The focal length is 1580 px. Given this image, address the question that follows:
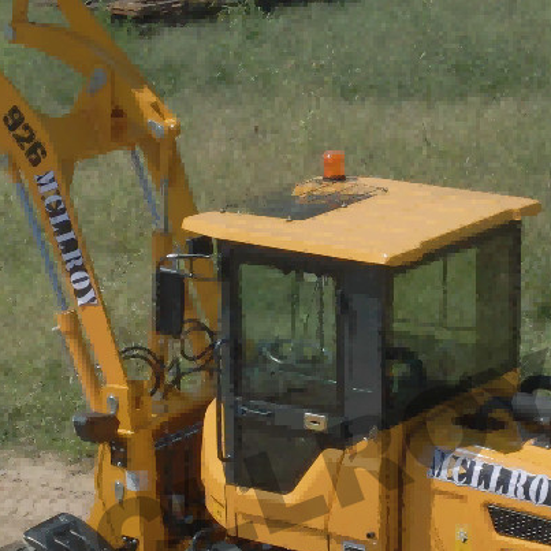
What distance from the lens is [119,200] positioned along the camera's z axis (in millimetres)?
12771

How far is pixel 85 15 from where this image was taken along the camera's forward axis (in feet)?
22.4

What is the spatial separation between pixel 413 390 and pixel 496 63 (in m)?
10.1

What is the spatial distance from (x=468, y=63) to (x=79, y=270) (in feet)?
32.0

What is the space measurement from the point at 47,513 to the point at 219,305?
319cm

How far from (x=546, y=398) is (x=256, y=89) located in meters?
10.1

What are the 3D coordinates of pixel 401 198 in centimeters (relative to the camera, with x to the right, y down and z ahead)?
(49, -30, 621)

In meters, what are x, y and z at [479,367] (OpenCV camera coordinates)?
(0.78, 0.35, 6.09)

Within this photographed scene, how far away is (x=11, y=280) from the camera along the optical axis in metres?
11.7

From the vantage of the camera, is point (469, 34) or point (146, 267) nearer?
point (146, 267)

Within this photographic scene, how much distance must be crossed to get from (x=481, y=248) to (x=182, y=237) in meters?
1.41

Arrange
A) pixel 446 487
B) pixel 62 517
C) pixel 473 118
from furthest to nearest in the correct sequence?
pixel 473 118, pixel 62 517, pixel 446 487

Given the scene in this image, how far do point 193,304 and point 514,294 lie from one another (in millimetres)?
1501

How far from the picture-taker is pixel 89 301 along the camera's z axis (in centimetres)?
647

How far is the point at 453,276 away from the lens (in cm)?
591

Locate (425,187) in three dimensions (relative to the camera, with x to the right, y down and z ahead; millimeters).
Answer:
(610, -354, 6449)

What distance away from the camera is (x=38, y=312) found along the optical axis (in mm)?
11066

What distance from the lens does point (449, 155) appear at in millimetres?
12820

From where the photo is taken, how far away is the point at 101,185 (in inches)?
518

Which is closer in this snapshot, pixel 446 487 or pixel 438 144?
pixel 446 487

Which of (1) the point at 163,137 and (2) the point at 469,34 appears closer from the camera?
(1) the point at 163,137

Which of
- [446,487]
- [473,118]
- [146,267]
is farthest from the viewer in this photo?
[473,118]

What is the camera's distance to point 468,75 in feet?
50.6
